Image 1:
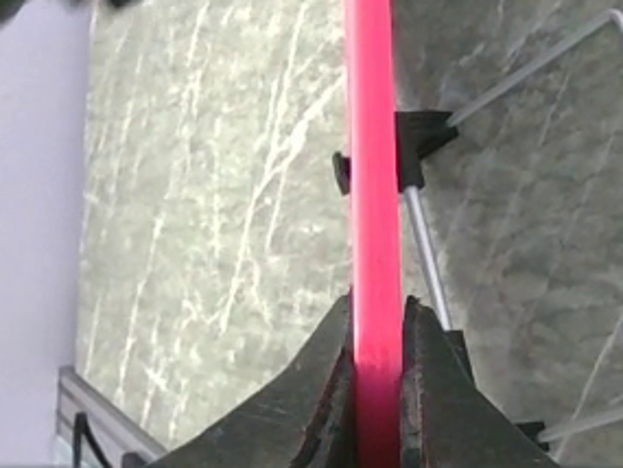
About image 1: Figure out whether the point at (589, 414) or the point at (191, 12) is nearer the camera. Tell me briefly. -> It's the point at (589, 414).
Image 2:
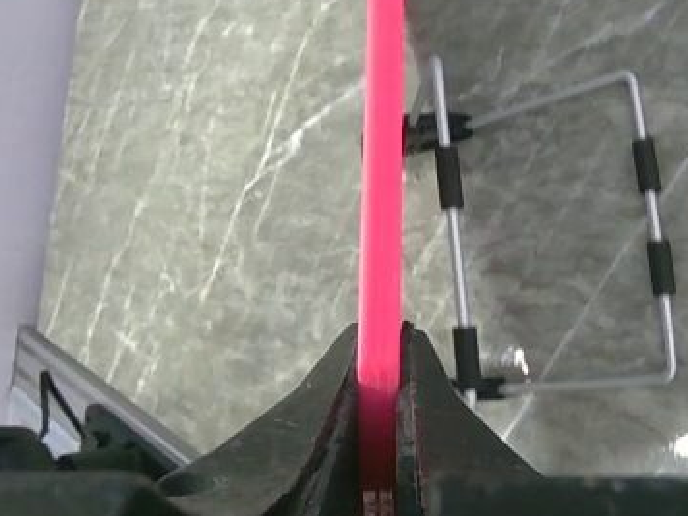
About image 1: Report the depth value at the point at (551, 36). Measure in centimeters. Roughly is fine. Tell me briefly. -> The point at (551, 36) sits about 36 cm away.
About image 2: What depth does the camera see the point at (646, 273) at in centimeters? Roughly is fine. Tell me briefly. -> The depth is 35 cm.
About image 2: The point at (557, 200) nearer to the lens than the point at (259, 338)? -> Yes.
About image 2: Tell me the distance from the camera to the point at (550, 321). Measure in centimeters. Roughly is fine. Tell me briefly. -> About 39 cm.
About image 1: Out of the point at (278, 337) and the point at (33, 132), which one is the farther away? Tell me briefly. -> That would be the point at (33, 132).
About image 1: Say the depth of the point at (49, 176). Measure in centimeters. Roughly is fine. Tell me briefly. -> Looks like 88 cm.
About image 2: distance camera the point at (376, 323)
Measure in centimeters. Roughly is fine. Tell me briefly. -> Depth: 12 cm.
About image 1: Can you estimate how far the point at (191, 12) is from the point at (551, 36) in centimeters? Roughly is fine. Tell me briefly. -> About 37 cm.
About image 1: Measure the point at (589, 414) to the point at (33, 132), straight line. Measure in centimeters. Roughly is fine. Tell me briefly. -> Looks like 66 cm.
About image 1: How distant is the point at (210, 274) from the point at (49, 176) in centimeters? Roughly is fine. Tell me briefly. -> They're about 31 cm apart.
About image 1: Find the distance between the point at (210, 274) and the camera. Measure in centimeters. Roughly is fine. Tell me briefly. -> The point at (210, 274) sits about 64 cm away.
